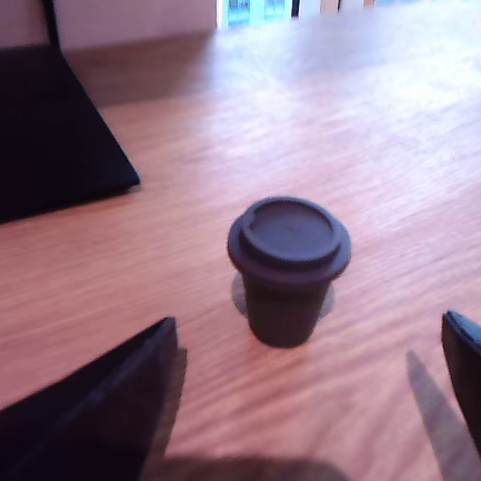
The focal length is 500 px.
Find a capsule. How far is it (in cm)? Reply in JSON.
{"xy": [289, 270], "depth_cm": 13.7}
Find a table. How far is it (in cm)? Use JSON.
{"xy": [462, 138], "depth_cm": 29.4}
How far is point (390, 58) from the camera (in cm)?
39.9
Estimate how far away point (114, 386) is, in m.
0.099
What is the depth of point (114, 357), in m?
0.108
